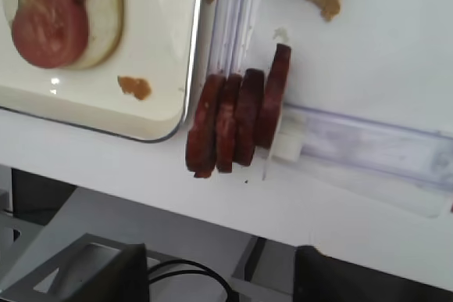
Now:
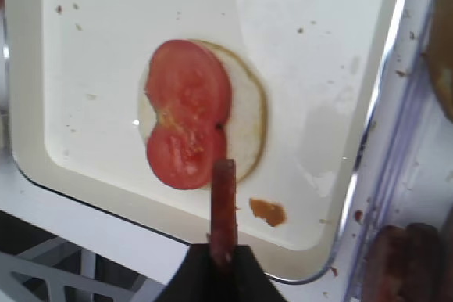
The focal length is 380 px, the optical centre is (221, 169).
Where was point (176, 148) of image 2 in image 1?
[40, 26]
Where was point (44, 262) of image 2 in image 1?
out of view
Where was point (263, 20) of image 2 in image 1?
out of view
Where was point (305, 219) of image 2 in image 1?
[168, 90]
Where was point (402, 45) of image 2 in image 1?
out of view
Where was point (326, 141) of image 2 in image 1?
[177, 12]
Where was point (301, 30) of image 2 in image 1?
out of view
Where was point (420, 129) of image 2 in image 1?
out of view
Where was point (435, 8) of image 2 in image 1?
out of view
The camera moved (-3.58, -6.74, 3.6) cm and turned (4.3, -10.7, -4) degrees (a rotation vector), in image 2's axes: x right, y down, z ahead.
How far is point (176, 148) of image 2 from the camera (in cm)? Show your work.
In image 1: (40, 26)
Lens distortion: small
With the camera's turn undone = (40, 26) rotated by (-4.3, 10.7, 4) degrees = (132, 57)
Disparity in y = 57 - 148 = -91 px
Pixels from centre = 57 - 169 = -112 px
Depth = (focal length · move down - pixels from centre · move ahead) / disparity = (380 · (-6.74) - (-112) · 3.6) / (-91) = (-2561.2 - (-403.2)) / (-91) = -2158 / (-91) = 23.7 cm
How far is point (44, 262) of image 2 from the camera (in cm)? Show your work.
In image 1: out of view, so can't triangulate
Depth ≈ 46.7 cm
